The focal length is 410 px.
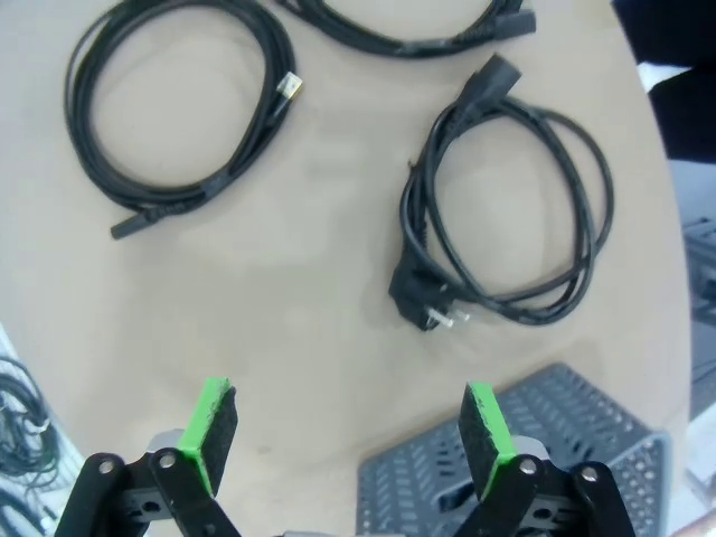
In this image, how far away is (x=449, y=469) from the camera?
0.830 feet

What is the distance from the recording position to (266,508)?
32.5 centimetres

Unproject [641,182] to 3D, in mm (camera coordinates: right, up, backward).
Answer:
(228, 76, -265)

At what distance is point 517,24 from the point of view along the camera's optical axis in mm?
213

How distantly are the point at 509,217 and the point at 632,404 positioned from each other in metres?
0.234

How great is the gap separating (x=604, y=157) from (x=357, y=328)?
8.93 inches

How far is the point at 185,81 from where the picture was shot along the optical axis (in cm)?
23.7

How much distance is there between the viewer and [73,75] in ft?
0.745

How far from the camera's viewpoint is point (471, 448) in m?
0.114

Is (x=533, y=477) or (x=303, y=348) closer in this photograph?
(x=533, y=477)

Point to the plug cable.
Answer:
(593, 224)

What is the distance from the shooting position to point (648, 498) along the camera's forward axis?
0.224 meters

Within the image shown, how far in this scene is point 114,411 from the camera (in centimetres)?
29.6

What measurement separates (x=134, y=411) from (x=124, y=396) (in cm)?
1.5

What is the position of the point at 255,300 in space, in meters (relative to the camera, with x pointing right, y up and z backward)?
(-0.072, -0.016, -0.276)

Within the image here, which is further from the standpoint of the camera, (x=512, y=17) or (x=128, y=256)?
(x=128, y=256)

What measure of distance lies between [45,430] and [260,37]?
0.596 metres
